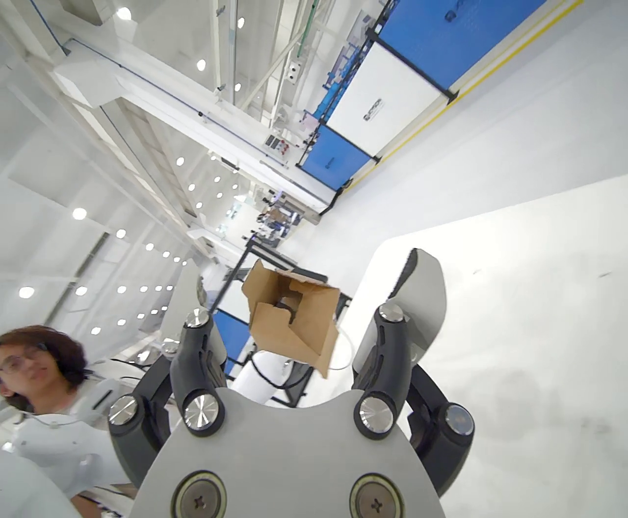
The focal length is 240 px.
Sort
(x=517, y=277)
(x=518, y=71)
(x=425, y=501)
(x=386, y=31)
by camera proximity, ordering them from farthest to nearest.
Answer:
1. (x=386, y=31)
2. (x=518, y=71)
3. (x=517, y=277)
4. (x=425, y=501)

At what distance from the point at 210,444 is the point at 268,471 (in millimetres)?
15

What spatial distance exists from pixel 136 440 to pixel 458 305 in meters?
0.483

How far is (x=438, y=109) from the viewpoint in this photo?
2.609 metres

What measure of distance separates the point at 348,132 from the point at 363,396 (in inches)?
154.19

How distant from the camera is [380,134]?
322.1 centimetres

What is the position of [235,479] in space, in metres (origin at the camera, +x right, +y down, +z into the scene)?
(-0.013, 0.047, 0.049)

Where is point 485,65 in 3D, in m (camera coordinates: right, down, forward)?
(1.820, -1.836, 2.041)

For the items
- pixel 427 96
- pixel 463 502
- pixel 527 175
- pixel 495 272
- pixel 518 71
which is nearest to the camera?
pixel 463 502

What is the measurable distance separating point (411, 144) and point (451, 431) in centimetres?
343.4

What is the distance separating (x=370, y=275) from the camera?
29.93 inches

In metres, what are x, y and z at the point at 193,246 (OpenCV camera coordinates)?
(-2.758, -0.246, 6.250)

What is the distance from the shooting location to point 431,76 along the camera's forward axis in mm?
2334

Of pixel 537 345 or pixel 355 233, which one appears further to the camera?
pixel 355 233

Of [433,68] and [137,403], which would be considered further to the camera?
[433,68]

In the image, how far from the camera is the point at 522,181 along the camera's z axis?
1.164m

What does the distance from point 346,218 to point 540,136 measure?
2624mm

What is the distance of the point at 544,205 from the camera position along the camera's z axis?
0.344 meters

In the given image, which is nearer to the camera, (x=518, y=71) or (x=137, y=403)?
(x=137, y=403)

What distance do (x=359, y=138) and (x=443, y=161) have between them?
1.740 metres

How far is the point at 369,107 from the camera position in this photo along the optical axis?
2.957 meters

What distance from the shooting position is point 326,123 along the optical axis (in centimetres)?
347.5

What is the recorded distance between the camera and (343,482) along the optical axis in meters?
0.048
